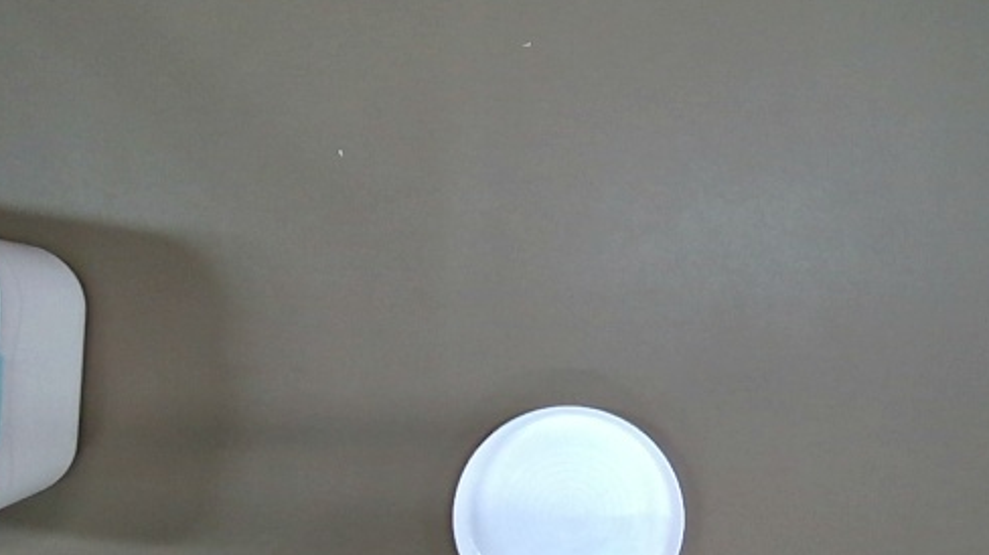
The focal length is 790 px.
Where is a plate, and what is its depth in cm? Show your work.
Position in the image: (570, 493)
Edge pixels: (454, 518), (683, 518)
Size in the image = 683 - 454 = 229 px
Physical size: about 18.4 cm
Depth = focal length * physical size / size in the image = 790 * 18.4 / 229 = 63.5 cm
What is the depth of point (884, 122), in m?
0.607
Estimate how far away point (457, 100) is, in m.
0.607
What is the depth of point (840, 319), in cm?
62.3
